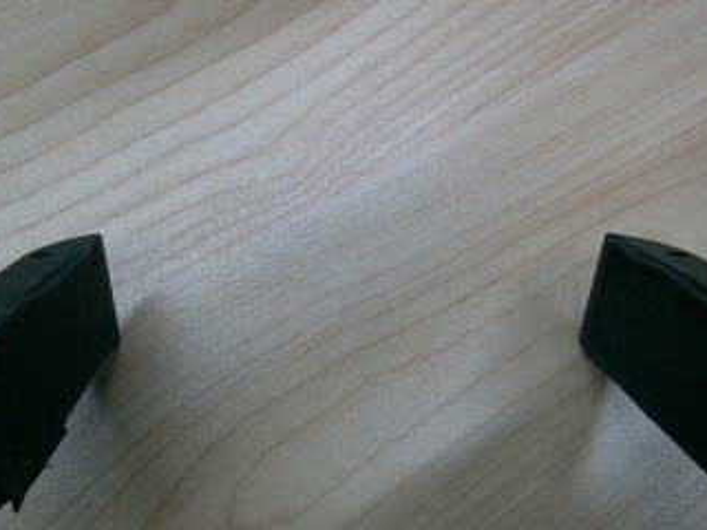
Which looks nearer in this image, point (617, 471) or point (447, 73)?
point (617, 471)

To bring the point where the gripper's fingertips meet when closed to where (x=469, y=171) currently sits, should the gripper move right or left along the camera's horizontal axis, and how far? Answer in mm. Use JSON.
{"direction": "right", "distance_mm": 25}

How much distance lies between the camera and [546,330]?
3.90 inches

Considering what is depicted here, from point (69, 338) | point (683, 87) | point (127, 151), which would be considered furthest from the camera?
point (683, 87)

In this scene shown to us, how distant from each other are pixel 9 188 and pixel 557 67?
13.6 centimetres

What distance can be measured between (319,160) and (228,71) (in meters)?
0.035

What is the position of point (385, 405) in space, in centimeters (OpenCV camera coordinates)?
(0.6, 2.6, 9.0)

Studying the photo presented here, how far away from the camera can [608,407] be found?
94 millimetres

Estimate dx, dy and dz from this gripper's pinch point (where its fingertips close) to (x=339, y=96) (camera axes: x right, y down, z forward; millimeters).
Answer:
(-5, -44, 6)

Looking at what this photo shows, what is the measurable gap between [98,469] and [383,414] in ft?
0.171

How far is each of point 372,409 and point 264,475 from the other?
0.075ft

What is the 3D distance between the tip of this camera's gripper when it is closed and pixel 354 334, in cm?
2.1

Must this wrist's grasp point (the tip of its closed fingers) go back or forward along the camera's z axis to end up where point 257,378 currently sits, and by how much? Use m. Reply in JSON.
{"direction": "back", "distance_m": 0.022}

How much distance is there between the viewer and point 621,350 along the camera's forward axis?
0.080 meters

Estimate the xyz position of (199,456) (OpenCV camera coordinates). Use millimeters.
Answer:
(-28, 34, 84)

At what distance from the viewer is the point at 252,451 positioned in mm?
85

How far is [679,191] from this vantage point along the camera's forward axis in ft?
0.376

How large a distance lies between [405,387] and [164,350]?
47mm

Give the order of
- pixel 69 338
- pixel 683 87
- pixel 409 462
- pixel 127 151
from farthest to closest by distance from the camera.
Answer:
pixel 683 87
pixel 127 151
pixel 409 462
pixel 69 338

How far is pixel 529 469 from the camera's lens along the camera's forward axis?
88 mm

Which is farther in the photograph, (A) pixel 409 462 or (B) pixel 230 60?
(B) pixel 230 60

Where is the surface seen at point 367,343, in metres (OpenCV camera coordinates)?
(0.003, 0.015, 0.095)

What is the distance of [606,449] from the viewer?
9.1 centimetres

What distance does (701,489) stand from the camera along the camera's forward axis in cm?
9.0

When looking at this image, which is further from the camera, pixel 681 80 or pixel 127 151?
pixel 681 80

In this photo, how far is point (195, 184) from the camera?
0.345ft
